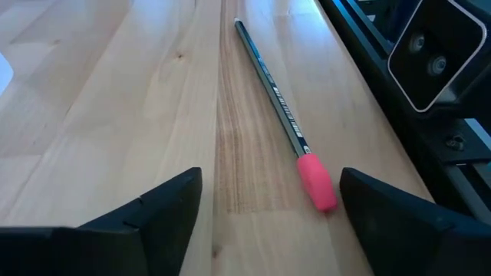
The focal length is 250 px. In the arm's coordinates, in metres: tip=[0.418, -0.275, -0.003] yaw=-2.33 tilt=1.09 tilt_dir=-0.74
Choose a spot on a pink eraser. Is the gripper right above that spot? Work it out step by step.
Pink eraser: pixel (316, 182)
Spot straight below the gripper: (270, 191)
Gap right in the picture ≈ 0.020 m
Gap up in the picture ≈ -0.002 m
Picture right, in the arm's axes = (cos(yaw), sin(yaw)) = (cos(-2.33), sin(-2.33)) = (-0.688, -0.725)
Picture up, in the arm's axes = (-sin(yaw), cos(yaw)) = (0.725, -0.688)
Move = gap right × picture right + gap up × picture up = 0.020 × (-0.688, -0.725) + (-0.002) × (0.725, -0.688) = (-0.015, -0.013) m
Goal = tip + move = (0.418, -0.275) + (-0.015, -0.013) = (0.403, -0.288) m
Length of the move = √((-0.015)² + (-0.013)²) = 0.01985 m
Lined up (within 0.02 m)? 0.01985 < 0.02, so yes
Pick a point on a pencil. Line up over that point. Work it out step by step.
Pencil: pixel (273, 91)
Spot straight below the gripper: (270, 191)
Gap right in the picture ≈ 0.005 m
Gap up in the picture ≈ 0.061 m
Picture right, in the arm's axes = (cos(yaw), sin(yaw)) = (cos(-2.33), sin(-2.33)) = (-0.688, -0.725)
Picture up, in the arm's axes = (-sin(yaw), cos(yaw)) = (0.725, -0.688)
Move = gap right × picture right + gap up × picture up = 0.005 × (-0.688, -0.725) + 0.061 × (0.725, -0.688) = (0.041, -0.046) m
Goal = tip + move = (0.418, -0.275) + (0.041, -0.046) = (0.459, -0.321) m
Length of the move = √(0.041² + (-0.046)²) = 0.062 m
Lined up to begin with (within 0.02 m)? 0.062 ≥ 0.02, so no
